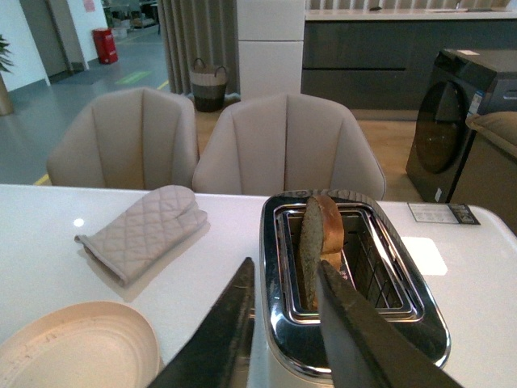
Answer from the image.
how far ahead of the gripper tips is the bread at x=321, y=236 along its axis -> 161 millimetres
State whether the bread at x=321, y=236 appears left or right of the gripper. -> right
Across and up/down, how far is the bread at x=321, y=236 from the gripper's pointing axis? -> right: 49 millimetres / down: 108 millimetres
